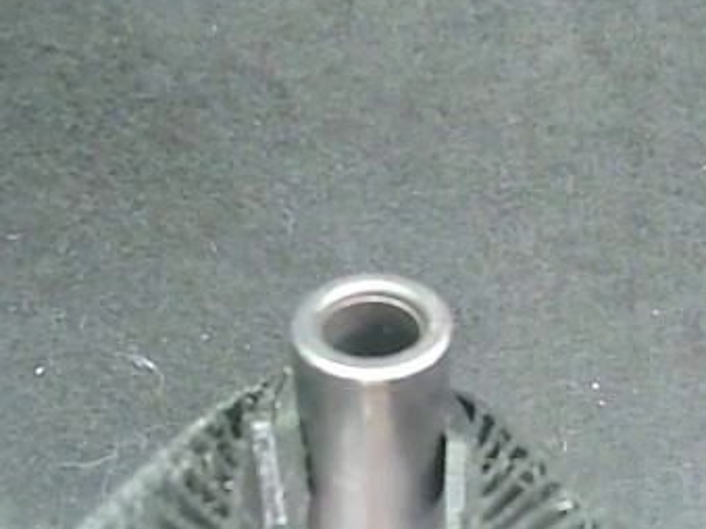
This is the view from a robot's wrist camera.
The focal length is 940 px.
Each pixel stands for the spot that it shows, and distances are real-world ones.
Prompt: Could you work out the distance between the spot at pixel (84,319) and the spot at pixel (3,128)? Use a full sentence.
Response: The Euclidean distance from the spot at pixel (84,319) to the spot at pixel (3,128) measures 41 millimetres.

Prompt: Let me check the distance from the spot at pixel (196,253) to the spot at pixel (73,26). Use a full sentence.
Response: Measured point to point, the spot at pixel (196,253) and the spot at pixel (73,26) are 50 millimetres apart.

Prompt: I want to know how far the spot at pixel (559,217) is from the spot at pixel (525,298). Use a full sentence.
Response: The estimated distance from the spot at pixel (525,298) to the spot at pixel (559,217) is 19 millimetres.

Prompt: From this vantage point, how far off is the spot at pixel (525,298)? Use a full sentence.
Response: The depth of the spot at pixel (525,298) is 203 millimetres.

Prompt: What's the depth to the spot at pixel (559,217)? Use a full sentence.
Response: The depth at the spot at pixel (559,217) is 201 millimetres.

